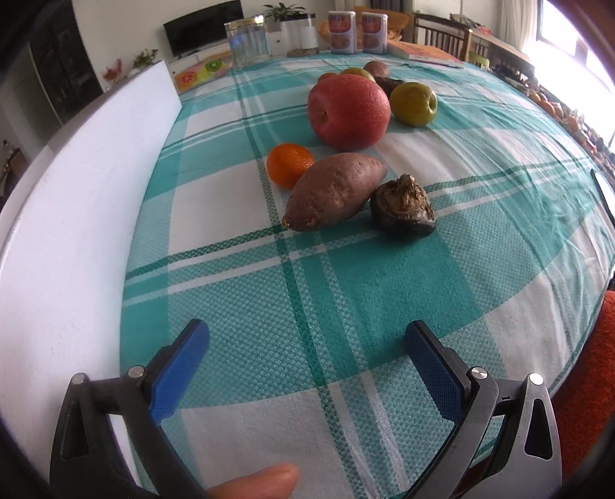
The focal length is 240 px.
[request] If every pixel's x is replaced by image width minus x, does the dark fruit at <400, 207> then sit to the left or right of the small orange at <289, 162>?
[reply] left
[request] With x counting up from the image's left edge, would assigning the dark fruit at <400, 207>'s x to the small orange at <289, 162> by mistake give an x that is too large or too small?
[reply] too large
